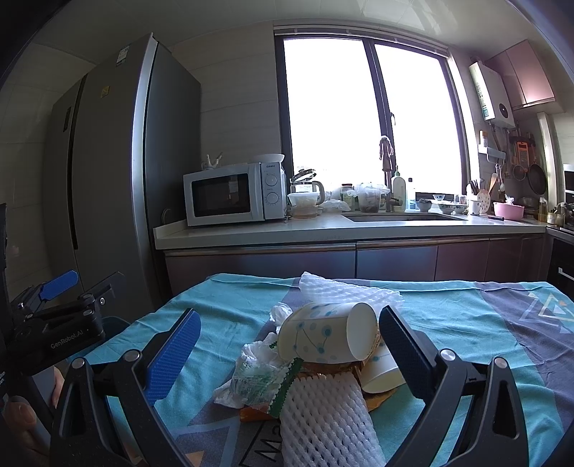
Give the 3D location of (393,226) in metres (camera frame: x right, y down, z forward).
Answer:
(0.362, -0.075, 0.704)

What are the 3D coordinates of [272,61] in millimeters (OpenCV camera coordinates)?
(-104, -1214, 1050)

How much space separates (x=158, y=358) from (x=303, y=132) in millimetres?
1452

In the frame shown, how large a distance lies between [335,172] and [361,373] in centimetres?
130.7

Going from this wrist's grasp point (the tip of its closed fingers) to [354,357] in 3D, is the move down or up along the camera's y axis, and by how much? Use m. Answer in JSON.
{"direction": "down", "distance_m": 0.053}

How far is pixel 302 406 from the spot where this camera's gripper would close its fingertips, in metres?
0.097

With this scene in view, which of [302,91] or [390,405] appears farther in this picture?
[302,91]

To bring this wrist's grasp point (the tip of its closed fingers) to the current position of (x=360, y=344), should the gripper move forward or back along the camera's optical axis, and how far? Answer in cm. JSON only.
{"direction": "forward", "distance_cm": 3.9}

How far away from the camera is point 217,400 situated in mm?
180

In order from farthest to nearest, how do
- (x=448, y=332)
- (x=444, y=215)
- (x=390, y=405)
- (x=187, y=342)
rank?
(x=444, y=215) → (x=448, y=332) → (x=390, y=405) → (x=187, y=342)

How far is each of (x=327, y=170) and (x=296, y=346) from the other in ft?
4.251

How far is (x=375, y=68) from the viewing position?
1101 mm

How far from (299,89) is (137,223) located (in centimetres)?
128.0

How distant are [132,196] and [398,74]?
183.4cm

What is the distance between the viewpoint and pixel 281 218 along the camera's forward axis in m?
0.931

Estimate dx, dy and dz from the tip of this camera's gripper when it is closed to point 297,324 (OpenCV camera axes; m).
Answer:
(0.007, 0.037, 0.076)

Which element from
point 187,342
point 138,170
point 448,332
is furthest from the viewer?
point 138,170

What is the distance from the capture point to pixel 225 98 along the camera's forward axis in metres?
1.115

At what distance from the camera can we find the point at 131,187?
2.034 feet

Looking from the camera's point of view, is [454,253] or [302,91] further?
[302,91]

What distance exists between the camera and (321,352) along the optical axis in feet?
0.570

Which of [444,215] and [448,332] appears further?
[444,215]

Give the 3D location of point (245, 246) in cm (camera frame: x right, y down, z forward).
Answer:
(-14.8, -0.8, 75.2)

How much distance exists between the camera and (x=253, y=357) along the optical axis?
0.238 meters

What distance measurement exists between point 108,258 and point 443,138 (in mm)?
2182

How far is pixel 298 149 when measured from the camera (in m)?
1.305

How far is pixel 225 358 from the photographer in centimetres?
26.4
